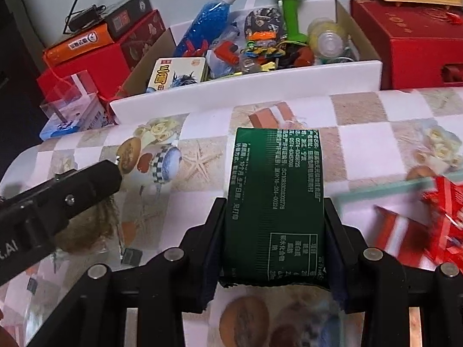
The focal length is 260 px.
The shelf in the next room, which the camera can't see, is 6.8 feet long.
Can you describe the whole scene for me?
A black gripper has a dark green packet with pale printed text between its fingers, over a table with a beach-themed checked cloth. Behind it is a white-edged box filled with colorful odds and ends, with red boxes on either side. Some shiny red wrapped items lie on the right.
I'm about to grab the dark green snack packet at [276, 206]. How wide is it in inches? Digits only.
1.6
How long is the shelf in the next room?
The shelf in the next room is 6.8 feet long.
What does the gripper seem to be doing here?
It seems to be picking up or holding a packaged item between its black fingers above a table.
Depth estimate for the red carton at [437, 47], please. I need it in inches. Digits only.
13.6
nearer the camera? the dark green snack packet at [276, 206] or the thing at [291, 0]
dark green snack packet
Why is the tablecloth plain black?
The tablecloth isn't plain black; it has a light checked pattern decorated with starfish and shells.
